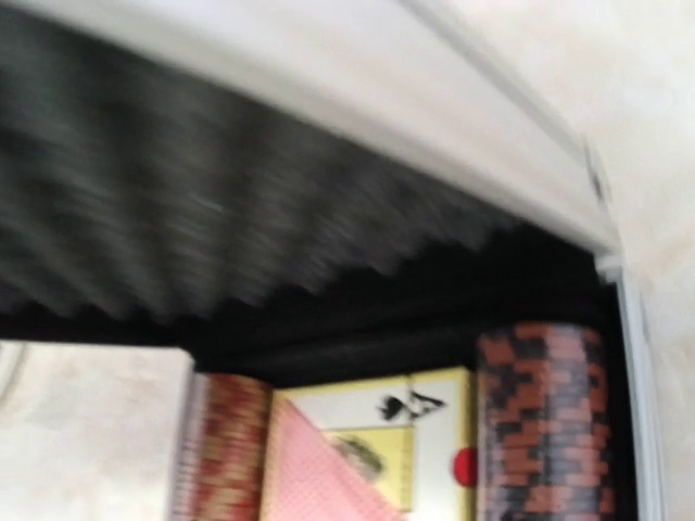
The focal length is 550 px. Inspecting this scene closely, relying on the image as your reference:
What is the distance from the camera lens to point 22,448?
437mm

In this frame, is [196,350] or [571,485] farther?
[196,350]

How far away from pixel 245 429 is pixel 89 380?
0.232 m

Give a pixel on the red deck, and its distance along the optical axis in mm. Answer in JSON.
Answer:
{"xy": [358, 456], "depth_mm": 195}

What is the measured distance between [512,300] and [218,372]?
13.5 centimetres

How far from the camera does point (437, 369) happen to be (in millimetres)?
192

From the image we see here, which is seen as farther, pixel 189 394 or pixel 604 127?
pixel 189 394

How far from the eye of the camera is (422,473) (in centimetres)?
17.6

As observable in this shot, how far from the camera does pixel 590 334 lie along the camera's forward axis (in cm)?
15.2

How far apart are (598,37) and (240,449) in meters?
0.237

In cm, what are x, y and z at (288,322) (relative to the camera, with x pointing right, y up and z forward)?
(-2.2, -2.5, 22.0)

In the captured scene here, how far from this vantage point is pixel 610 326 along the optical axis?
0.153 meters

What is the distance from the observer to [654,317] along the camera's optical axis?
0.559ft

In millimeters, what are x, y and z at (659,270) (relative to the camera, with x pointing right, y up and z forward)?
(109, -3, 174)

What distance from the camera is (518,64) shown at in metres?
0.248

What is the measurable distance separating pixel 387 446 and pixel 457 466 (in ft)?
0.095

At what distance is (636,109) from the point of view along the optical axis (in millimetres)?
201

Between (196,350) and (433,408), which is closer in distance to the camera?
(433,408)
